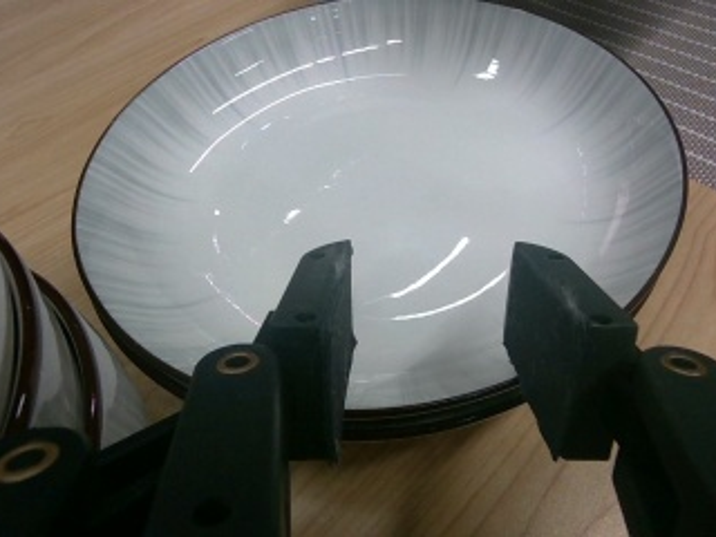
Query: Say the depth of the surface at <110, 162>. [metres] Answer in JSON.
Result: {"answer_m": 0.163}
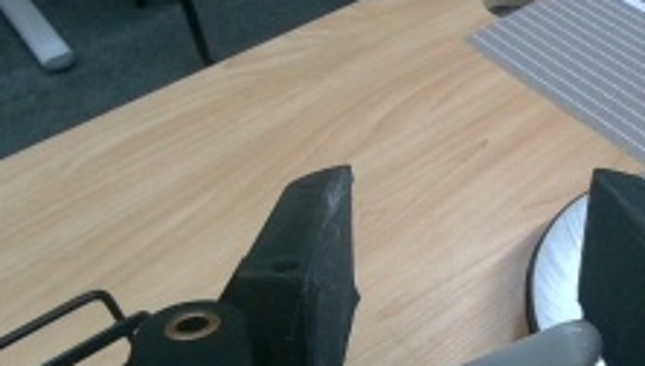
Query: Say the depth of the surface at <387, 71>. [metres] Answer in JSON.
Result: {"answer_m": 0.481}
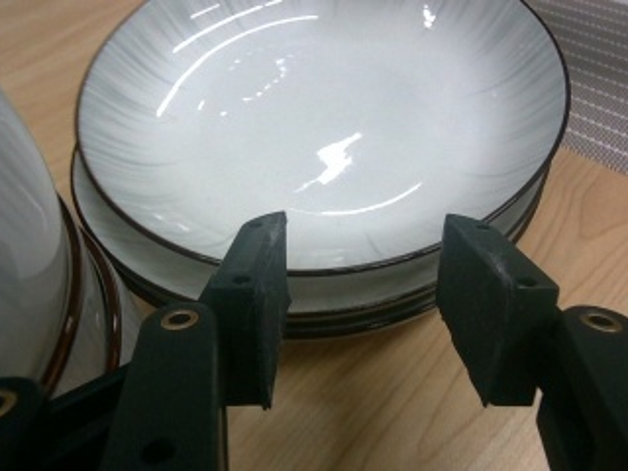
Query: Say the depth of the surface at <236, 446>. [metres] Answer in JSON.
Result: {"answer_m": 0.132}
